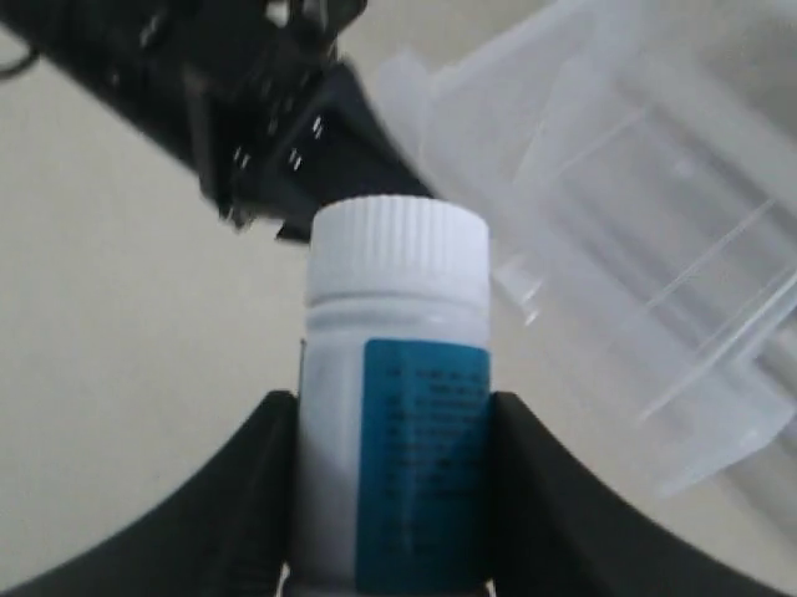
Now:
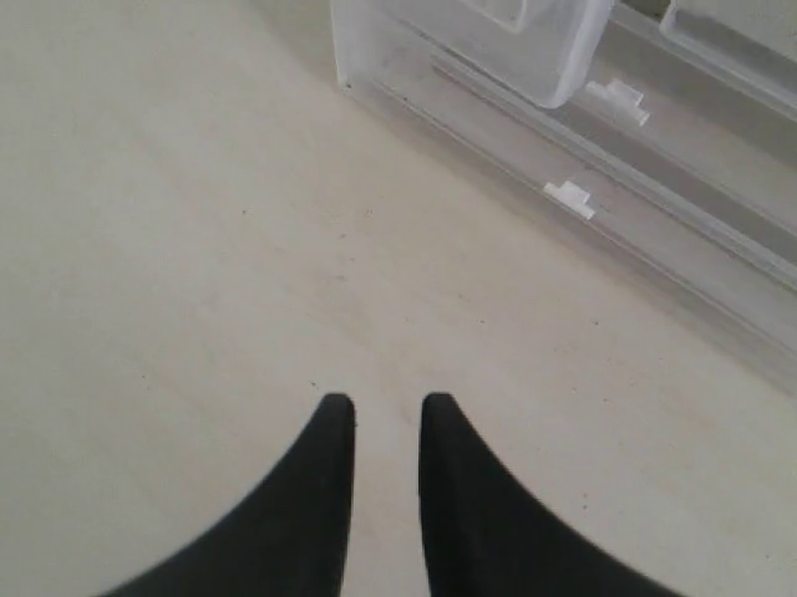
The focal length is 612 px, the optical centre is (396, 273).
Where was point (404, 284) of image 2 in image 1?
hidden
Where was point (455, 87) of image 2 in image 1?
[607, 264]
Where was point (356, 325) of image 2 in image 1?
hidden
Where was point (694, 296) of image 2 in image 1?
out of view
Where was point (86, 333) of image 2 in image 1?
[204, 407]
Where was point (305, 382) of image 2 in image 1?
hidden
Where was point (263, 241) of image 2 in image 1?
hidden
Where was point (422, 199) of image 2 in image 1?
[548, 358]
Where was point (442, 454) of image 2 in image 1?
on the gripper
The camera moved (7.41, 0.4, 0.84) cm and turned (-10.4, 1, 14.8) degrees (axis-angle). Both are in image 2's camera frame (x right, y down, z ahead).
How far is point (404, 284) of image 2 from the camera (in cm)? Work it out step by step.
In image 1: hidden, so can't triangulate
Estimated depth ≈ 35.8 cm
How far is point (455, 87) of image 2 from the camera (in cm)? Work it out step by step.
In image 1: (607, 264)
Lens distortion: small
Without the rotation = (607, 264) rotated by (10.4, -1, -14.8) degrees = (577, 99)
Disparity in x = 577 - 455 = 122 px
Pixels from centre = 577 - 396 = 181 px
Depth = (focal length * move right - pixels from centre * move ahead) / disparity = (612 * 7.41 - 181 * 0.84) / 122 = (4534.92 - 152.04) / 122 = 4382.88 / 122 = 35.9 cm
